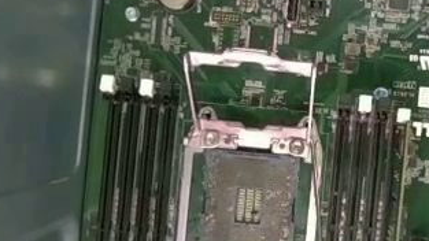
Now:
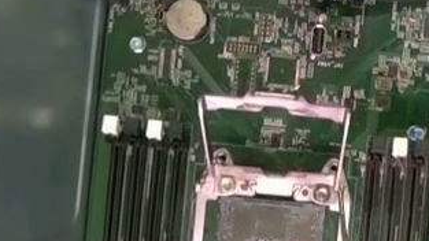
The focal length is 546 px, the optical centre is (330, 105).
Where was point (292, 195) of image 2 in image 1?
[270, 147]
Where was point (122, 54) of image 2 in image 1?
[118, 22]
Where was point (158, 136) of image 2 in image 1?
[150, 93]
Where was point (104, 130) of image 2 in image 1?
[102, 88]
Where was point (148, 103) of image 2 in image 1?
[142, 66]
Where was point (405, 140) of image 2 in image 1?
[369, 97]
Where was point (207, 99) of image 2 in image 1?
[191, 55]
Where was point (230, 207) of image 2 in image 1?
[215, 159]
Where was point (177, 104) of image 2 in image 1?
[167, 68]
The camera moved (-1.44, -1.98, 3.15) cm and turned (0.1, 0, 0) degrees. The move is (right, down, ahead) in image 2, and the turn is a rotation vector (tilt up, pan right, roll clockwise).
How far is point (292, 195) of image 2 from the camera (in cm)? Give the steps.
Same point in image 1: (270, 147)
Lens distortion: small
Without the rotation = (270, 147) rotated by (-0.1, 0, 0) degrees = (270, 148)
Disparity in y = 148 - 195 = -47 px
Pixels from centre = 148 - 105 = 43 px
Depth = (focal length * move down - pixels from centre * move ahead) / disparity = (546 * (-1.98) - 43 * 3.15) / (-47) = (-1081.08 - 135.45) / (-47) = -1216.53 / (-47) = 25.9 cm
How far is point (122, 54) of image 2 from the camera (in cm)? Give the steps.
Same point in image 1: (118, 22)
Lens distortion: small
Without the rotation = (118, 22) rotated by (-0.1, 0, 0) degrees = (118, 23)
Disparity in y = 23 - 54 = -31 px
Pixels from centre = 23 - 105 = -82 px
Depth = (focal length * move down - pixels from centre * move ahead) / disparity = (546 * (-1.98) - (-82) * 3.15) / (-31) = (-1081.08 - (-258.3)) / (-31) = -822.78 / (-31) = 26.5 cm
